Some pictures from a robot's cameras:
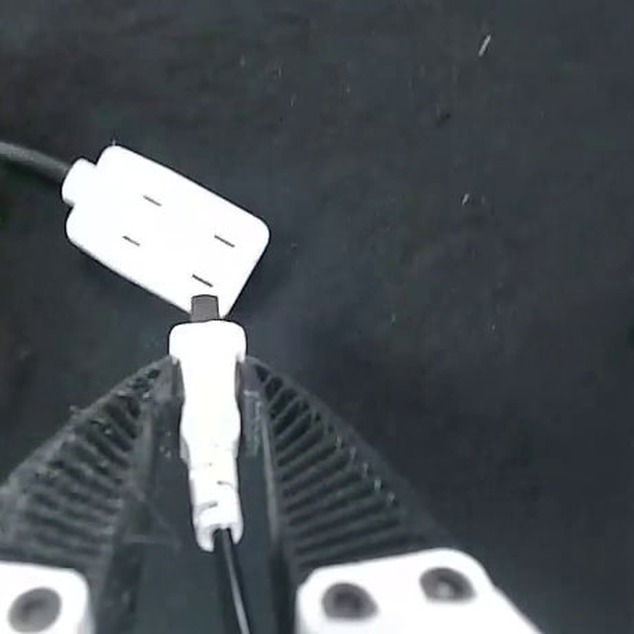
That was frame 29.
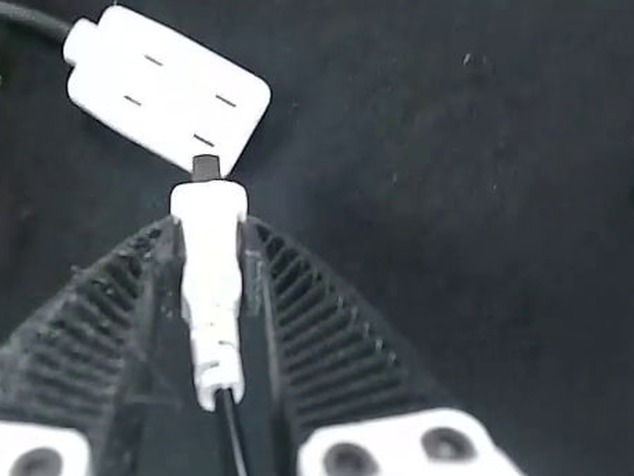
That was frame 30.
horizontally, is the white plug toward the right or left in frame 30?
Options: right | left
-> left
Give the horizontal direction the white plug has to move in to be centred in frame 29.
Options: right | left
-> right
